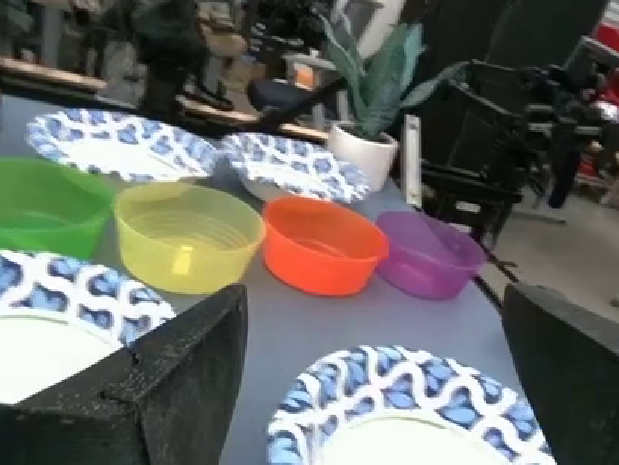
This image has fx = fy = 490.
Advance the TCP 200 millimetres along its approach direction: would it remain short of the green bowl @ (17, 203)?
yes
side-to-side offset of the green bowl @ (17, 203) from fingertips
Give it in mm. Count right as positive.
-274
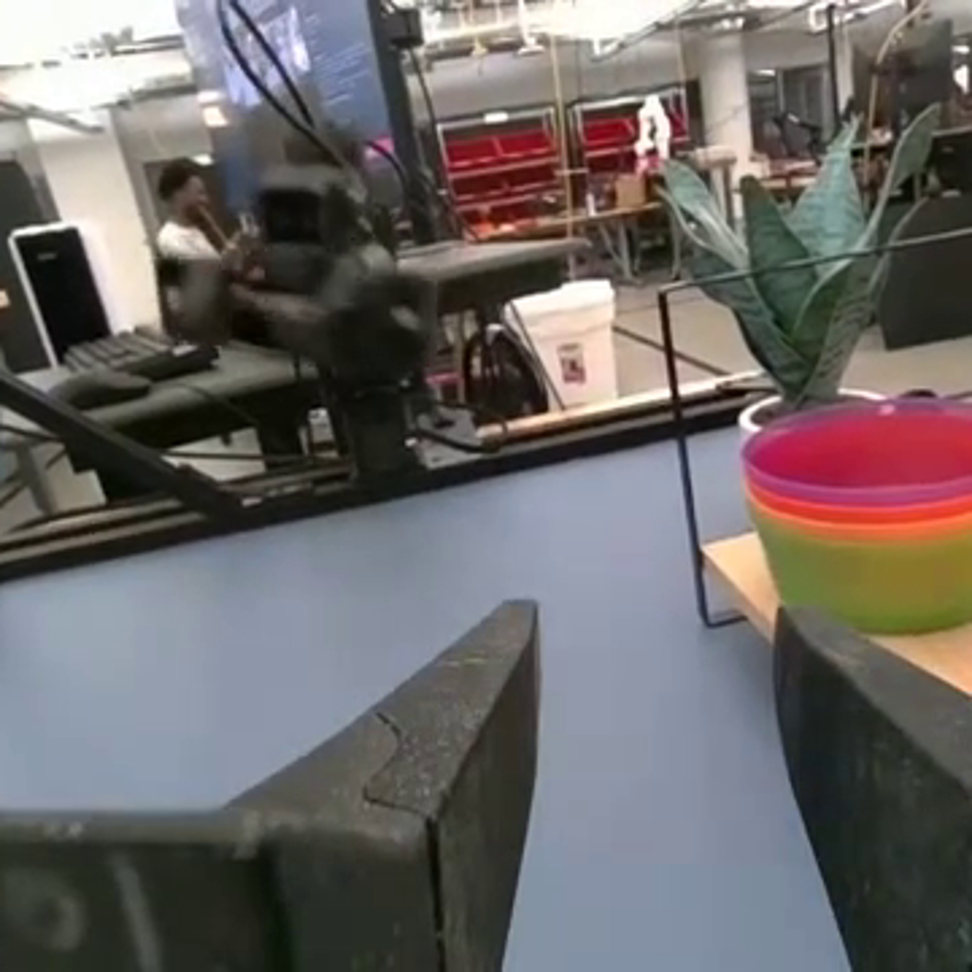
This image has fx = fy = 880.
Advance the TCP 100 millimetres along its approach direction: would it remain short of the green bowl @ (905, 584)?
yes
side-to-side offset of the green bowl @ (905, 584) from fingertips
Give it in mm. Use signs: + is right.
121
